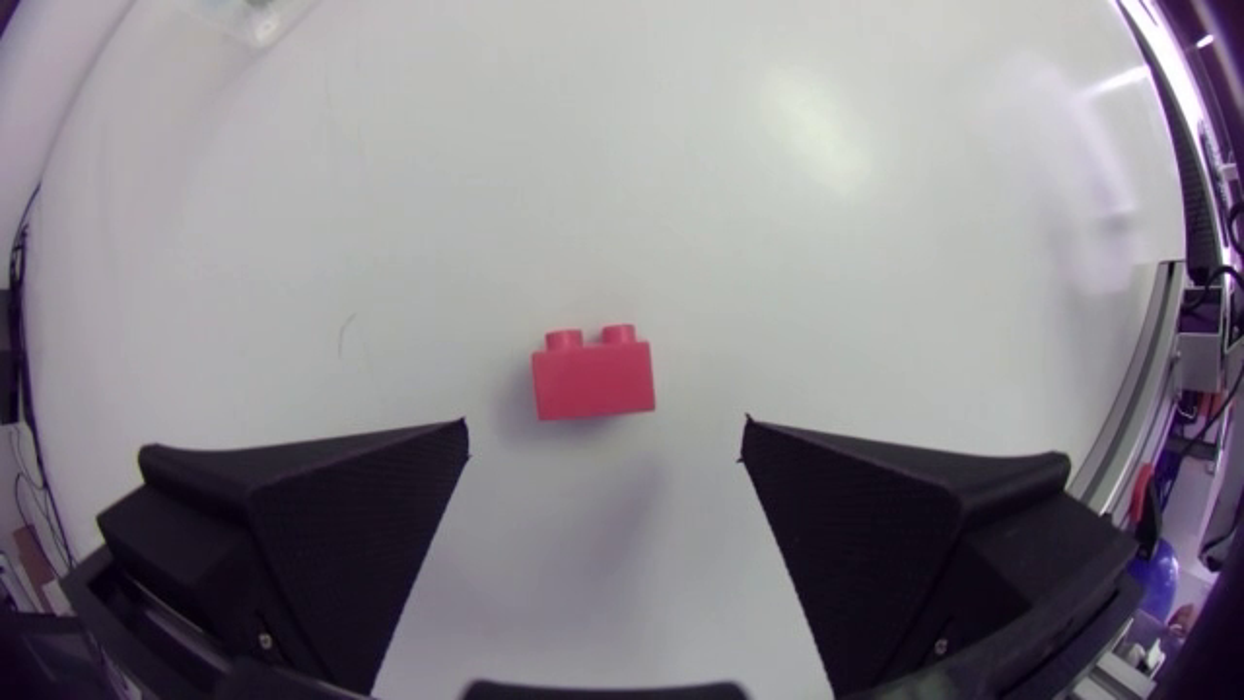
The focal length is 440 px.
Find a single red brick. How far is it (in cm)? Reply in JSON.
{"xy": [591, 380], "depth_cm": 11.3}
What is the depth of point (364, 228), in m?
0.147
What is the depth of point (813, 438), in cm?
7.7
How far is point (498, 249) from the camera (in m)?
0.146
